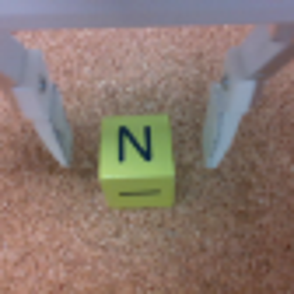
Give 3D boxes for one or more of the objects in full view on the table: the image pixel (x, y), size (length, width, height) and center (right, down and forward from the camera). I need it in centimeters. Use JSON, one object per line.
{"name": "yellow-green cube", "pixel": [134, 159], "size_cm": [3.4, 3.4, 3.7], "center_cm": [-0.4, 0.9, 18.4]}

